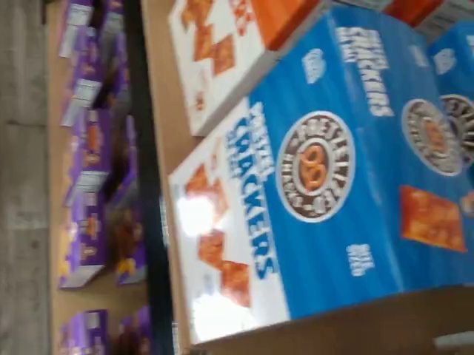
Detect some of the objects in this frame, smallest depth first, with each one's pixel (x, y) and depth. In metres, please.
- blue cracker box: [339, 180]; 0.212 m
- orange cracker box: [223, 48]; 0.367 m
- purple box: [89, 334]; 0.732 m
- purple box: [83, 254]; 0.778 m
- purple box: [143, 314]; 0.823 m
- purple box: [90, 144]; 0.866 m
- purple box: [127, 336]; 0.890 m
- purple box: [87, 75]; 0.931 m
- purple box: [127, 230]; 0.941 m
- purple box: [127, 191]; 0.966 m
- purple box: [119, 97]; 1.014 m
- purple box: [112, 24]; 1.015 m
- purple box: [77, 14]; 1.039 m

